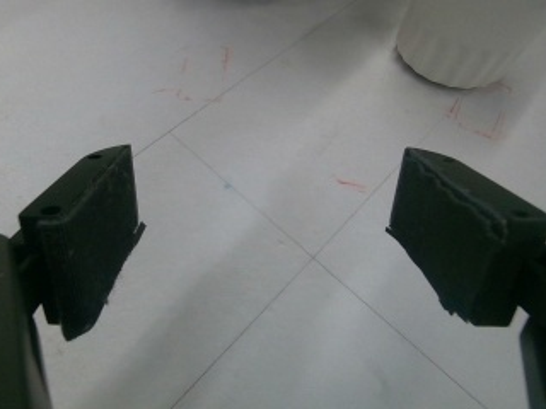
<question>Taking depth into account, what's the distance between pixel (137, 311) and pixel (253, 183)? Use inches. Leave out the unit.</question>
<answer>2.9</answer>
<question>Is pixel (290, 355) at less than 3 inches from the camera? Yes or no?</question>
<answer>no</answer>
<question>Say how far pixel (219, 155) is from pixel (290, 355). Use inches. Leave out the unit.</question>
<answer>3.7</answer>
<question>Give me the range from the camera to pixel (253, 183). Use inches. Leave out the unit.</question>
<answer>6.7</answer>
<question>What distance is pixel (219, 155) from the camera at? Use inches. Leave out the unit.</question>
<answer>6.9</answer>
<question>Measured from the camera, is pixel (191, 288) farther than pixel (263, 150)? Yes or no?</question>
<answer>no</answer>
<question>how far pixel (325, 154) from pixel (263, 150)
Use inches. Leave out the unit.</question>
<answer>1.2</answer>
